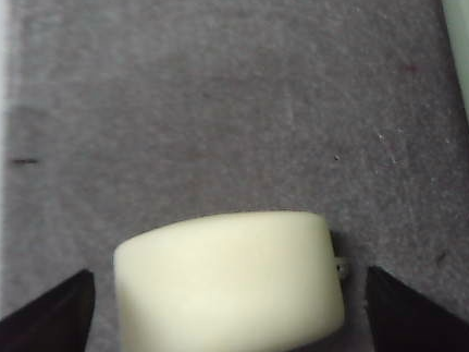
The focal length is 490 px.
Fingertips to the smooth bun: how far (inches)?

0.1

